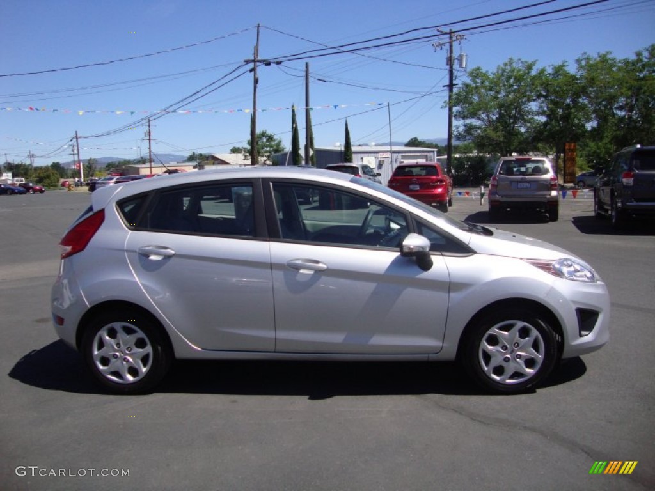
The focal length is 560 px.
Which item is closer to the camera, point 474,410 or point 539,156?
point 474,410

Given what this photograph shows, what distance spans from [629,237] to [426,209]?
31.7 ft

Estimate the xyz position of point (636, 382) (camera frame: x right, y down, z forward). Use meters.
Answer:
(2.37, 1.05, 4.31)

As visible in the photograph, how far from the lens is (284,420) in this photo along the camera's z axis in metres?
3.84

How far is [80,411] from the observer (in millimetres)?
4047

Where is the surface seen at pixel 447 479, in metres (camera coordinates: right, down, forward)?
(0.65, 1.28, 3.07)

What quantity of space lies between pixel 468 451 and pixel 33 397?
323 centimetres

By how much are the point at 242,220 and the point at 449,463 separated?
219 centimetres

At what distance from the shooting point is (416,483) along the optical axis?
10.0 ft

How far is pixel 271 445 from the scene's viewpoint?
138 inches

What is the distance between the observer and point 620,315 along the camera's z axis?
20.1ft

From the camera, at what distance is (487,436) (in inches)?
139

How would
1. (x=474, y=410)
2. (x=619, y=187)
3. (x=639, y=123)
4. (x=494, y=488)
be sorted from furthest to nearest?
(x=639, y=123), (x=619, y=187), (x=474, y=410), (x=494, y=488)

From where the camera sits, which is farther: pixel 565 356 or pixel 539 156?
pixel 539 156

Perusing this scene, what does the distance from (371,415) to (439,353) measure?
67 centimetres

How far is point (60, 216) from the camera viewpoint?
73.3 feet

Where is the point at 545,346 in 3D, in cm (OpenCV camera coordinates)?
(156, 73, 404)

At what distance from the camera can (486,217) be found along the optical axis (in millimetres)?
17016

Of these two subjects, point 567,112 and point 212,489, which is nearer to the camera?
point 212,489

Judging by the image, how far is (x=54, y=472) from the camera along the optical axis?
3.27 metres

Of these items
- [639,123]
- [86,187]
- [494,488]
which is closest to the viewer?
[494,488]

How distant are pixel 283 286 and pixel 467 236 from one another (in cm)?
140

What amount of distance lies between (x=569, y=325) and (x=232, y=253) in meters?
2.48
